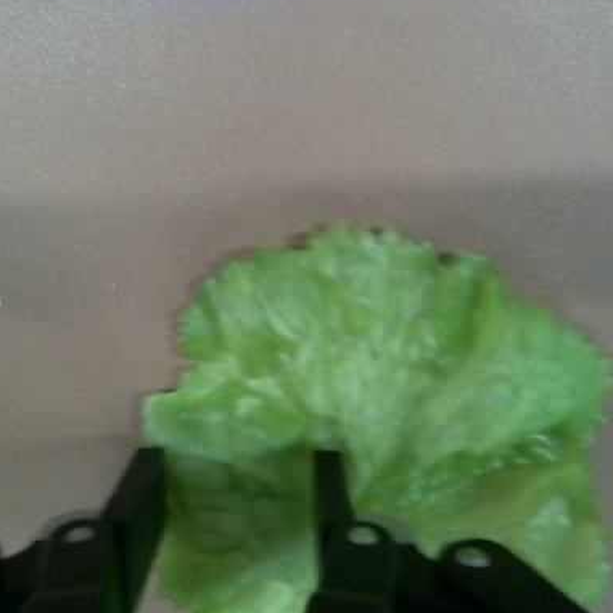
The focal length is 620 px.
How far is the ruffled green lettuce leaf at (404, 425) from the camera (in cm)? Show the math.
Real size ≈ 10.9 cm
Edge pixels: (163, 448), (602, 407)
Apparent size = √((602 − 163)² + (448 − 407)²) = 441 px
Distance = focal length × real size / apparent size = 620 × 10.9 / 441 = 15.3 cm
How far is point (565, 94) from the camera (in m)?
0.144
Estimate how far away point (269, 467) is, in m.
0.147
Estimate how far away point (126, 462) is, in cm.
16.6
